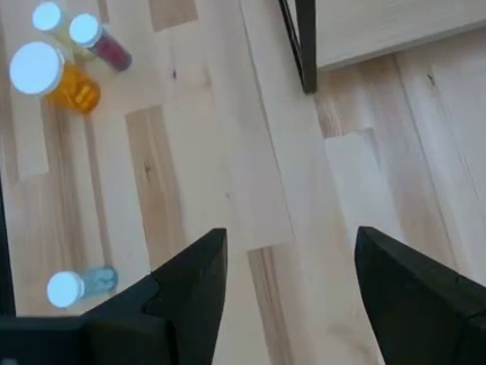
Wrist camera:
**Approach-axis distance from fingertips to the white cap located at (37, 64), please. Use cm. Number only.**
21.9

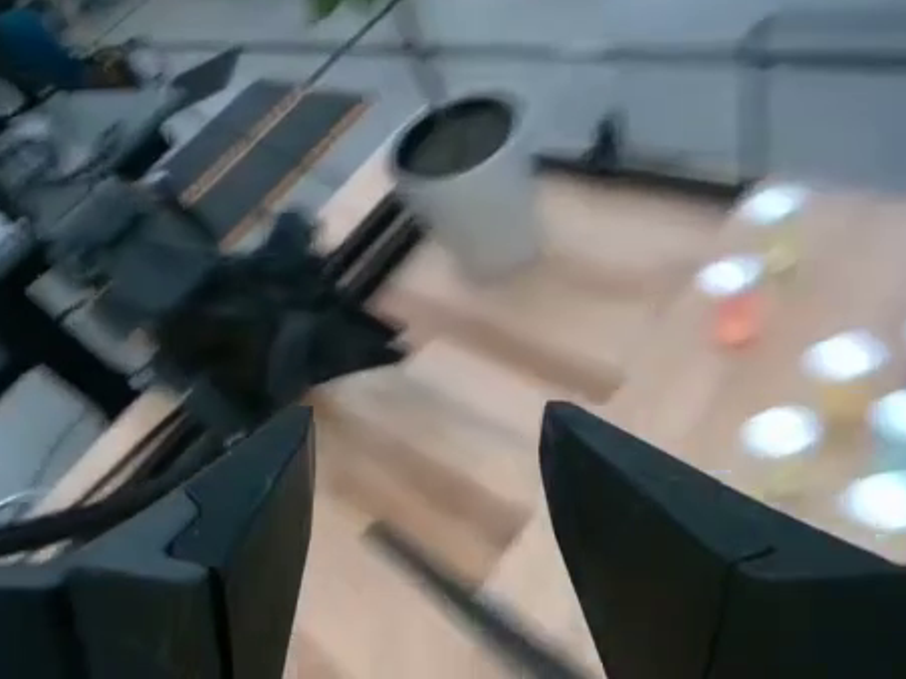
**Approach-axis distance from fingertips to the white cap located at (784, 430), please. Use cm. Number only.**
19.6

